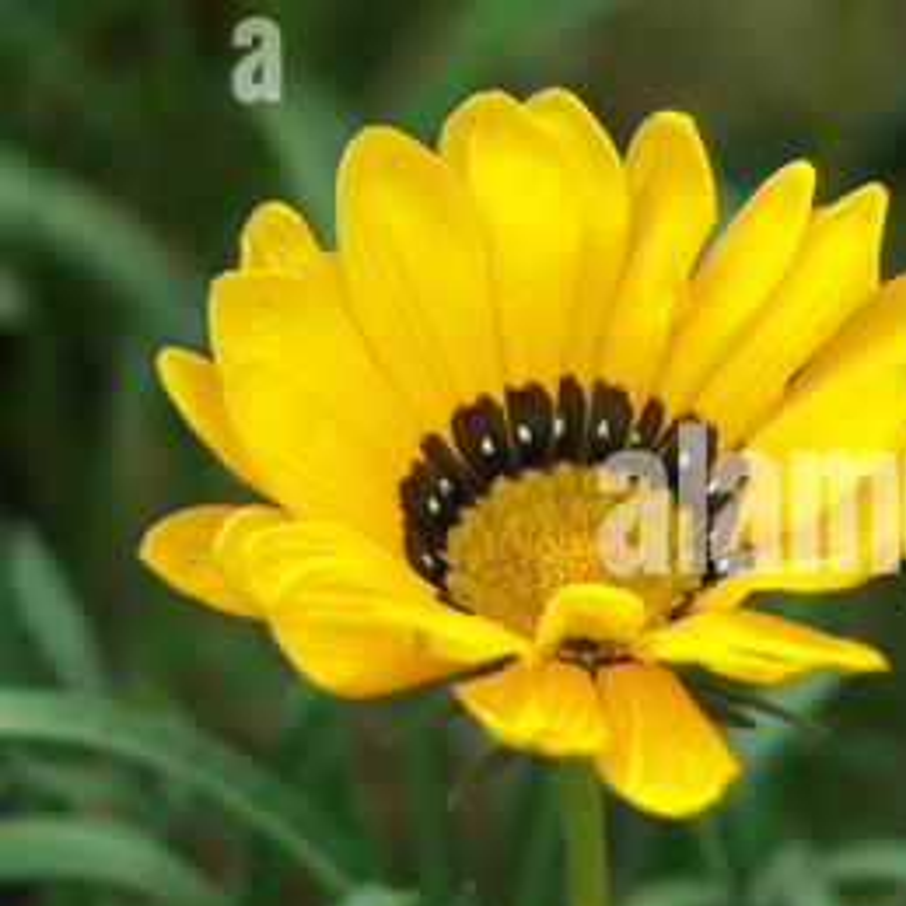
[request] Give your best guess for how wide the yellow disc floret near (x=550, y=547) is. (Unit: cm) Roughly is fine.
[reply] 2
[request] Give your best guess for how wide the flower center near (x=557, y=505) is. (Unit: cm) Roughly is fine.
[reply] 3
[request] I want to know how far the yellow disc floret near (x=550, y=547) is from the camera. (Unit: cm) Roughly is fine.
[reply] 37
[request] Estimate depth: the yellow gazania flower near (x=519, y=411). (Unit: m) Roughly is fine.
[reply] 0.37
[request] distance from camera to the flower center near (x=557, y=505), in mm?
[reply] 374
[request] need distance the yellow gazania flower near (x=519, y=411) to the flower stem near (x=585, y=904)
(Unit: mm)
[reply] 47
